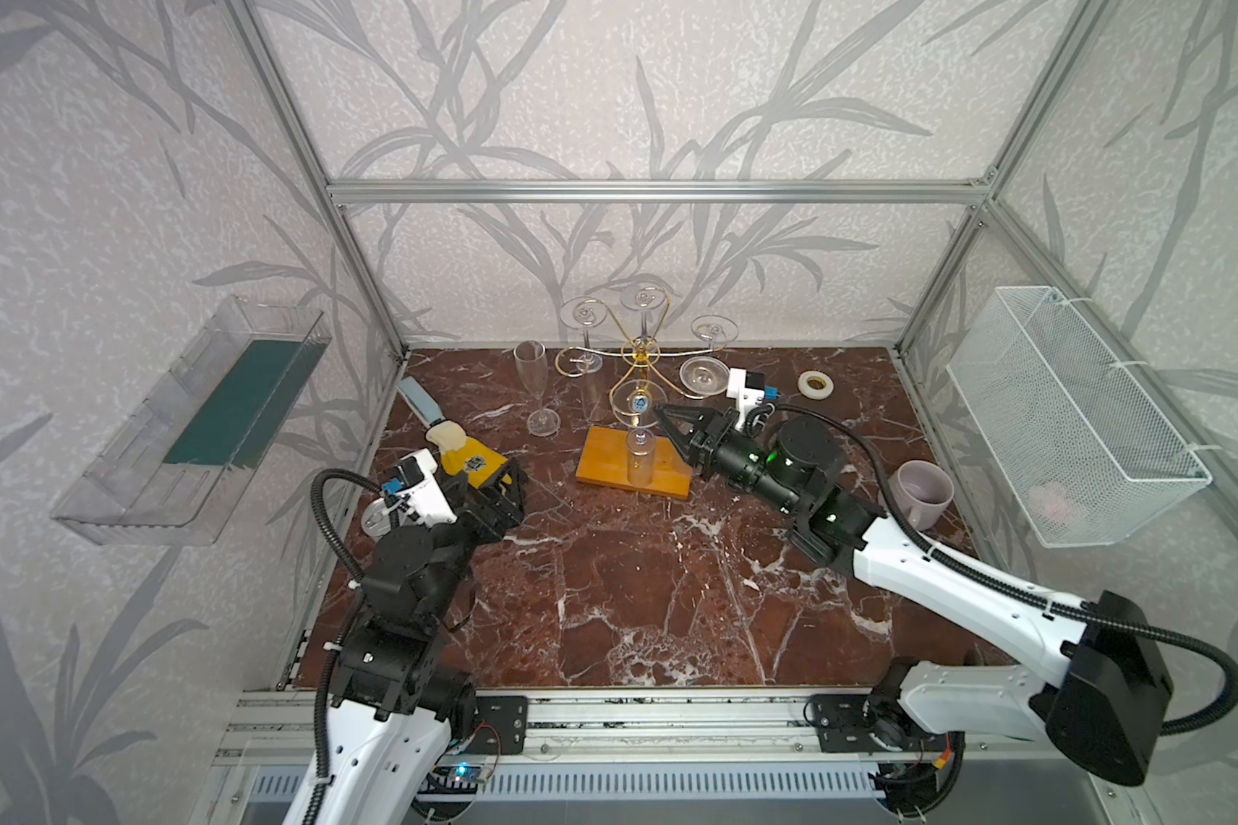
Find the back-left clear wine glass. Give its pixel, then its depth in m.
(581, 317), 0.796 m
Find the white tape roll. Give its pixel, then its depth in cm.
(813, 385), 116.2 cm
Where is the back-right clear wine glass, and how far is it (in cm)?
(714, 331), 80.0 cm
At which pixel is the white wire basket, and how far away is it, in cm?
(1092, 449), 63.6 cm
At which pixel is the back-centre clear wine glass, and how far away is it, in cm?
(639, 298), 83.0 cm
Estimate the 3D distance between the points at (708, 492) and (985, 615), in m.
0.559
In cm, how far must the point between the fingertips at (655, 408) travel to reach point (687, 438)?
6.9
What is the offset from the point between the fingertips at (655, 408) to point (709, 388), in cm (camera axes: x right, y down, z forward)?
7.5, -2.6, 3.7
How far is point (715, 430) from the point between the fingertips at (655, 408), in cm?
10.1
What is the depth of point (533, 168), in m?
0.954
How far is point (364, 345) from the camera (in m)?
1.148
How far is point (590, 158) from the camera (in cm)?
94.4
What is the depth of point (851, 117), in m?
0.891
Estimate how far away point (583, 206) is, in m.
1.014
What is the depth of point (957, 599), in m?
0.478
